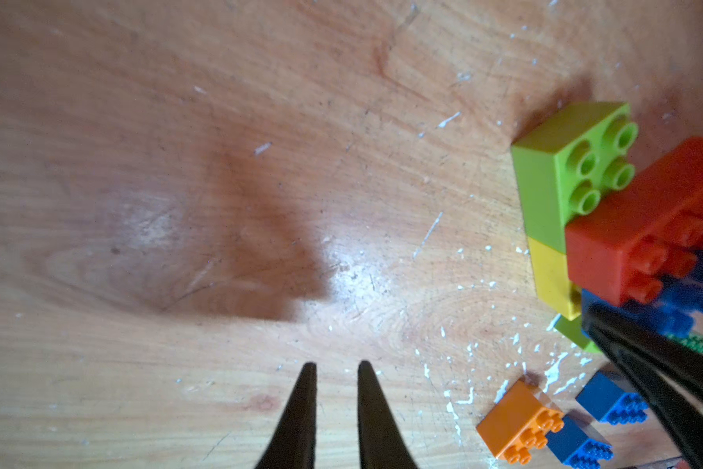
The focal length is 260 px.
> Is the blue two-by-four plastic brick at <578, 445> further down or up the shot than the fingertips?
Down.
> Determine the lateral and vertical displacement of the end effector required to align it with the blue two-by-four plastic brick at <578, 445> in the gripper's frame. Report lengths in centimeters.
Right: 20.4 centimeters / down: 16.5 centimeters.
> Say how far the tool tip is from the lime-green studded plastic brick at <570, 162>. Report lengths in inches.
4.4 inches.
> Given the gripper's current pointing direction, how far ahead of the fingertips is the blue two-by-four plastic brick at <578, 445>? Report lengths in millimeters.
57 millimeters.
